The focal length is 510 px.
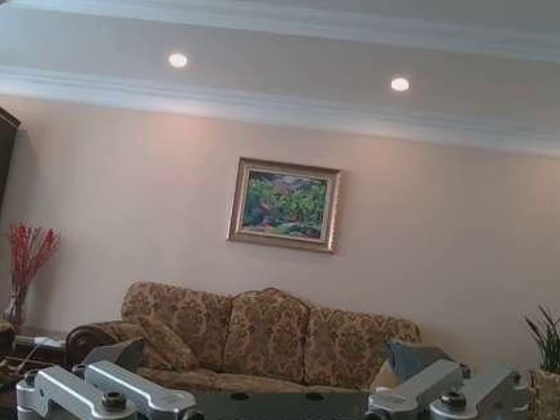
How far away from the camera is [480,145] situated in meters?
3.997

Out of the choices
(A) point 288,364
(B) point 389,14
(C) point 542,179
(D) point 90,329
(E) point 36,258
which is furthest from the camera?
(C) point 542,179

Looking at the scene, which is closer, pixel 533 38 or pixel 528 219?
pixel 533 38

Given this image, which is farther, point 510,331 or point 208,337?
point 510,331

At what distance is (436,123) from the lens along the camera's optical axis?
157.77 inches

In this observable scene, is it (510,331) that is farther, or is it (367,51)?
(510,331)

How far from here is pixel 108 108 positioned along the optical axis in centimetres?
395.7

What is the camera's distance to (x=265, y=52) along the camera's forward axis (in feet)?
10.872

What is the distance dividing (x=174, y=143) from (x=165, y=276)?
1038mm

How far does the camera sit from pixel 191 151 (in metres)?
3.916

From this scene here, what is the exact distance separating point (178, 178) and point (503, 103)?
7.872ft

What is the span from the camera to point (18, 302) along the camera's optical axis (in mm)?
3483

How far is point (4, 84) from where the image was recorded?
12.995ft

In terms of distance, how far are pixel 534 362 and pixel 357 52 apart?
7.883 feet

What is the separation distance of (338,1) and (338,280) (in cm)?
189.5

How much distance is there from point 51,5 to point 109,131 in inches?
43.82

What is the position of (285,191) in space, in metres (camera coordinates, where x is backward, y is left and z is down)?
(-3.872, -0.034, -0.139)

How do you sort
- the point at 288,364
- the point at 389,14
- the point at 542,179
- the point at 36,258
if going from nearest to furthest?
1. the point at 389,14
2. the point at 288,364
3. the point at 36,258
4. the point at 542,179

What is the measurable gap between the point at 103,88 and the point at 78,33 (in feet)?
2.316

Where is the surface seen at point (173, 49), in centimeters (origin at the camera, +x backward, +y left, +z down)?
(-339.9, 72.3, -107.4)

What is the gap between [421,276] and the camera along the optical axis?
379.5cm

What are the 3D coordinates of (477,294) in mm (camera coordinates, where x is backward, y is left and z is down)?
(-3781, -1430, 623)

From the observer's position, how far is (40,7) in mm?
3011
